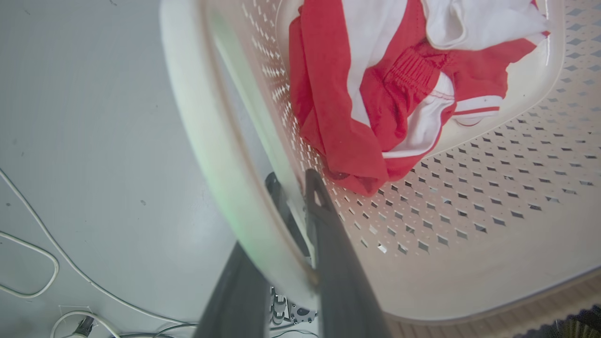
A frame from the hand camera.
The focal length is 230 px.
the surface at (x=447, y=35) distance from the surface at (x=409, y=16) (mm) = 34
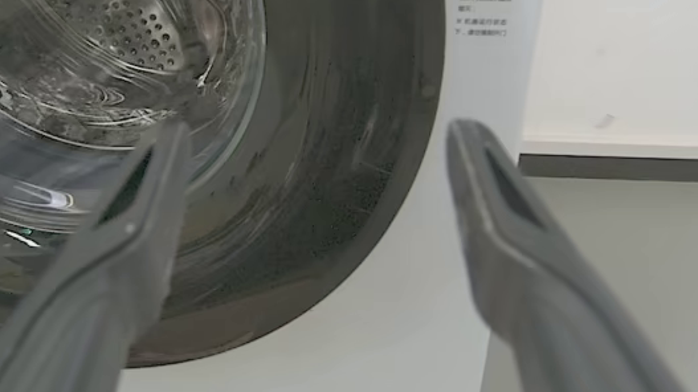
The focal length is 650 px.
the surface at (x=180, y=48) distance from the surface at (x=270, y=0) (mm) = 116
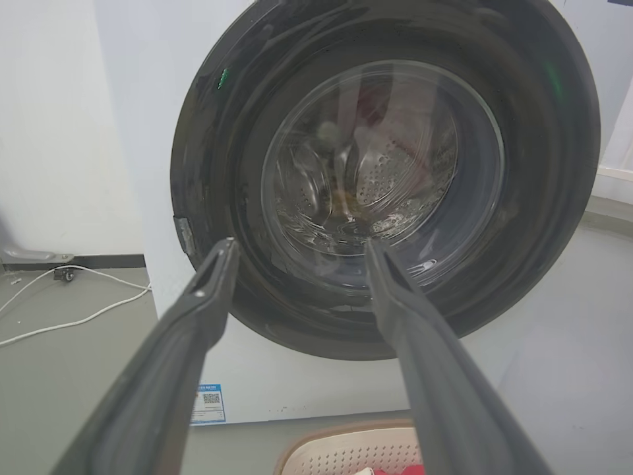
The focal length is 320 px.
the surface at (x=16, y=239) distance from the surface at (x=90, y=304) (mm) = 368
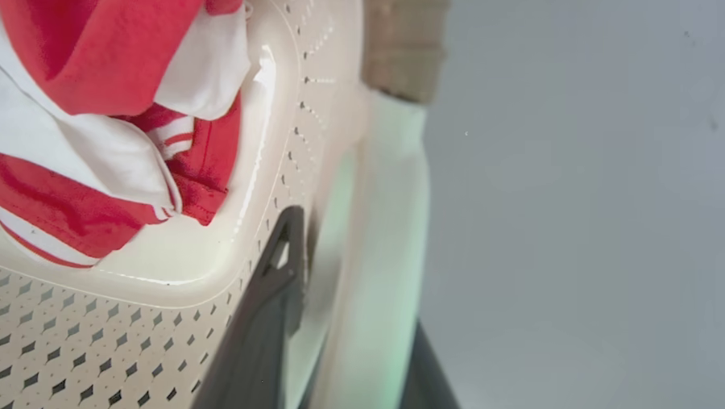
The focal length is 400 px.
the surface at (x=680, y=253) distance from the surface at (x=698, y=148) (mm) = 112
